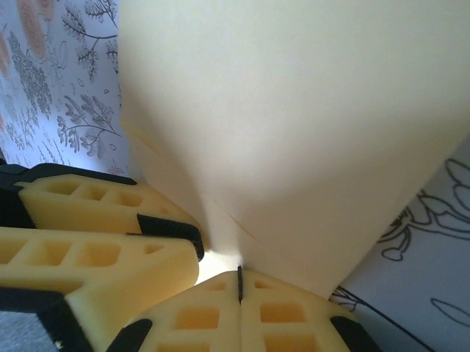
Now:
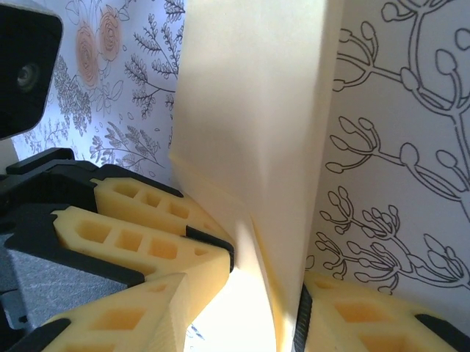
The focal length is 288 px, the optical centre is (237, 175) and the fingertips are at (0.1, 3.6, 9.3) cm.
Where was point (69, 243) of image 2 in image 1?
out of view
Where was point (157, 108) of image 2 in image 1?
[101, 65]
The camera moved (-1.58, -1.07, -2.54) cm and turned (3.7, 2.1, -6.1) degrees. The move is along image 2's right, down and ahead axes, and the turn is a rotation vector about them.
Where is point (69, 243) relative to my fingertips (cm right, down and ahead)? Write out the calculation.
Same point in image 1: out of view, so can't triangulate
Depth by eye ≈ 8.4 cm
Right of the camera = (x - centre x) · depth / focal length = (69 - 237) · 8.4 / 288 = -4.9 cm
Down from the camera = (y - centre y) · depth / focal length = (243 - 175) · 8.4 / 288 = 2.0 cm
From the fingertips = (right, down, depth) - fingertips = (-4.9, 2.0, 8.4) - (0.1, 3.6, 9.3) = (-5.0, -1.6, -0.9) cm
Between the fingers? no
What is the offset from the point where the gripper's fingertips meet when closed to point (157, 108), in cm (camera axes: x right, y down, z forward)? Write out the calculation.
Same point in image 1: (101, 65)
Lens distortion: small
Corrected for the turn = (101, 65) rotated by (-3.7, -2.1, 6.1) degrees = (103, 70)
Disparity in x = 103 - 157 = -54 px
Pixels from centre = 103 - 237 = -134 px
Depth = (focal length · move right - pixels from centre · move ahead) / disparity = (288 · (-1.58) - (-134) · (-2.54)) / (-54) = (-455.04 - 340.36) / (-54) = -795.4 / (-54) = 14.7 cm
Right of the camera = (x - centre x) · depth / focal length = (157 - 237) · 14.7 / 288 = -4.1 cm
Down from the camera = (y - centre y) · depth / focal length = (108 - 175) · 14.7 / 288 = -3.4 cm
From the fingertips = (right, down, depth) - fingertips = (-4.1, -3.4, 14.7) - (0.1, 3.6, 9.3) = (-4.2, -7.0, 5.4) cm
Between the fingers? no
